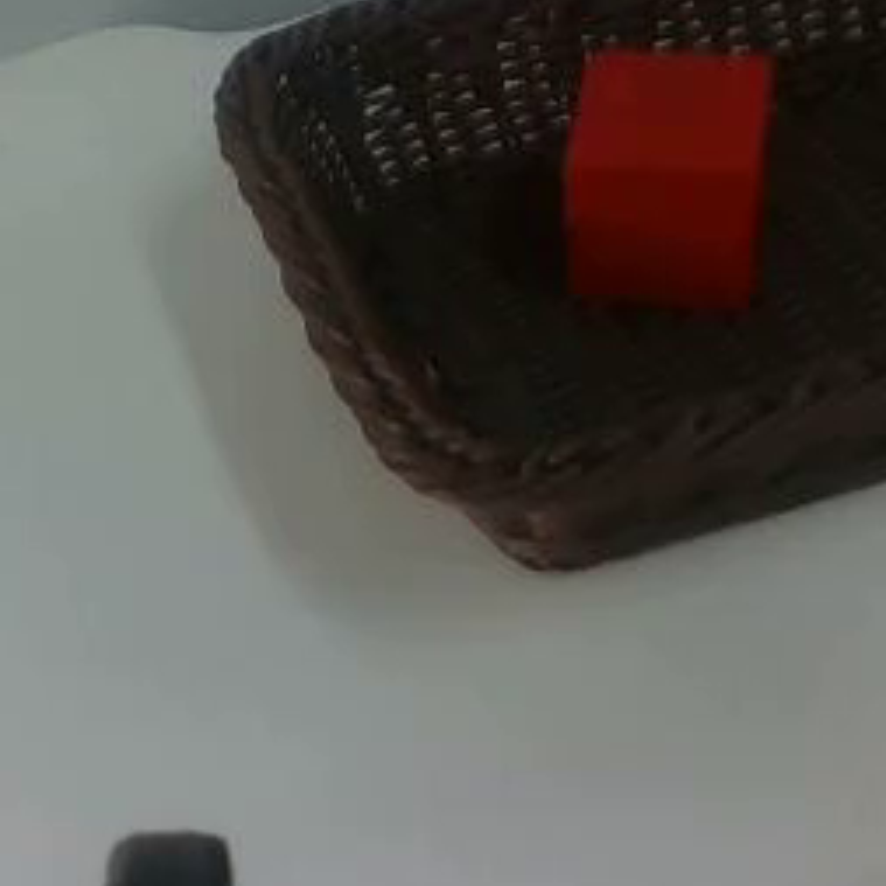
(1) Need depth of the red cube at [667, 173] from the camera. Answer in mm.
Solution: 553 mm, roughly.
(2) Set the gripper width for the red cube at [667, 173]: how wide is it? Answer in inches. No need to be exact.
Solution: It measures about 2 in.
